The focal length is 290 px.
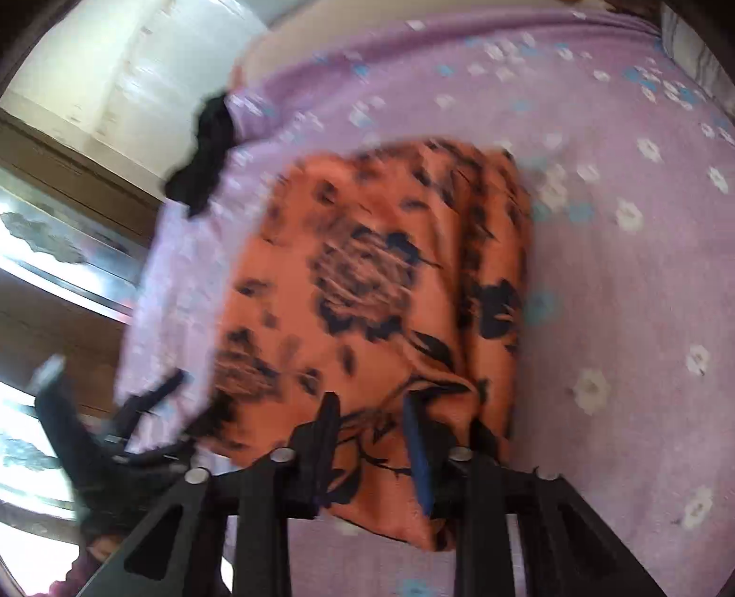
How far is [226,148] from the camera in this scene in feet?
1.79

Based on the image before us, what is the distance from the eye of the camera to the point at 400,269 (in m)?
0.13

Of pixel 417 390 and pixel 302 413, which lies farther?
pixel 302 413

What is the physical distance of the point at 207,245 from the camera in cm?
42.8

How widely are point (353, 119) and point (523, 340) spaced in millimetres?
342

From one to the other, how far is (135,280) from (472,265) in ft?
4.46

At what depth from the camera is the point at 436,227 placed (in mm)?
129

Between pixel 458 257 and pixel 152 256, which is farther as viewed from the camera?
pixel 152 256

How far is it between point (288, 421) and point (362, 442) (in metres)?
0.05

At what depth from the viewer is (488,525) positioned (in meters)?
0.04

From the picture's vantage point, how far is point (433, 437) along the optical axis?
3.15 inches

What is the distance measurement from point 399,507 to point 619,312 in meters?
0.14

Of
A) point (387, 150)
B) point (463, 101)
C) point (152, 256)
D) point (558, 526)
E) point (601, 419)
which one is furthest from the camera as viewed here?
point (152, 256)

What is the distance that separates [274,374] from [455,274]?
11.1 centimetres

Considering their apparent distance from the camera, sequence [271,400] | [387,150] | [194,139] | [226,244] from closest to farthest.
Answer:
1. [271,400]
2. [387,150]
3. [226,244]
4. [194,139]

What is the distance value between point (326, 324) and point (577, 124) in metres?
0.25

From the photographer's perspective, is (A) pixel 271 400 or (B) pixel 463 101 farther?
(B) pixel 463 101

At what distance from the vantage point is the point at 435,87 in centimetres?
27.4

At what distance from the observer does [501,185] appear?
132 millimetres

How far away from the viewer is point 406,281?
0.13 meters

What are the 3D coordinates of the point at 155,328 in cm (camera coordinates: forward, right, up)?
(44.5, -40.5, -4.7)

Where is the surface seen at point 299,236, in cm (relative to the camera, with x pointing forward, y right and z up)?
(18.6, -4.5, 4.1)

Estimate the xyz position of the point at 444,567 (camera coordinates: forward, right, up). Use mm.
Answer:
(98, 41, -139)
